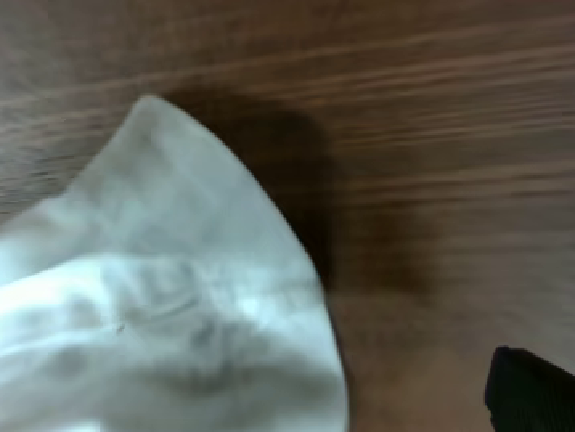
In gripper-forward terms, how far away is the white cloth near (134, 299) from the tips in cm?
2.6 cm

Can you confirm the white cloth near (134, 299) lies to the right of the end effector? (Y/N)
N

